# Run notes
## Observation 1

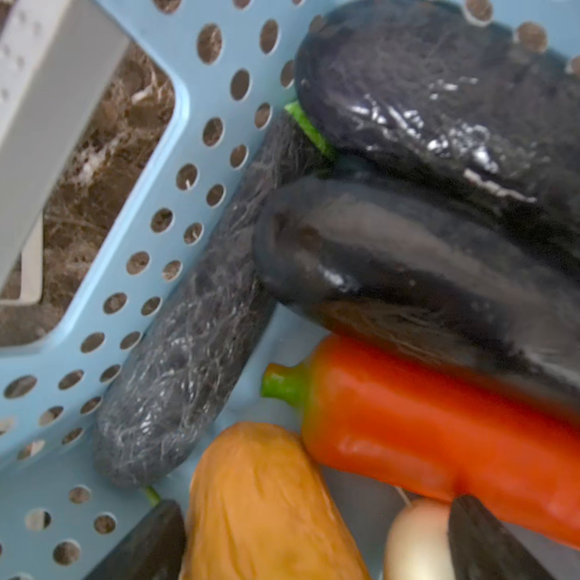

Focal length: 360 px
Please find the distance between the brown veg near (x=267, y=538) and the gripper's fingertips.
1.6 cm.
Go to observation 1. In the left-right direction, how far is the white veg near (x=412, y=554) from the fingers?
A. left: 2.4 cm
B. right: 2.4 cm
B
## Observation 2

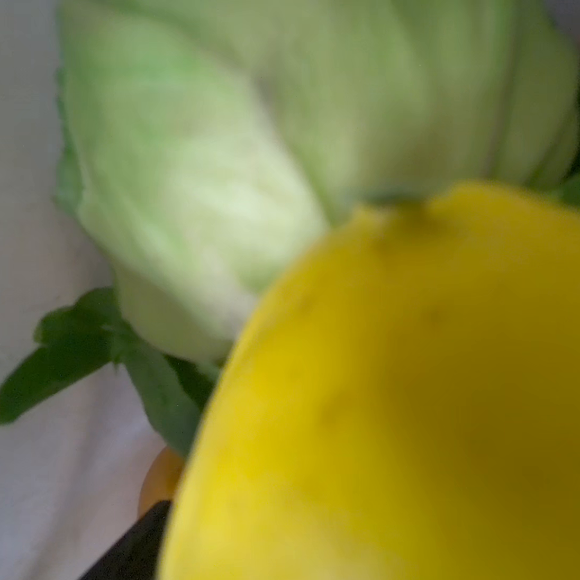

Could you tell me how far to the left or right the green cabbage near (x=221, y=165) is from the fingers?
Left: 1.5 cm.
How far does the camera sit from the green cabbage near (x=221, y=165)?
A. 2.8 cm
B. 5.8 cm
B
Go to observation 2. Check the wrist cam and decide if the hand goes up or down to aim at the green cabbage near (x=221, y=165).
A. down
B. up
B
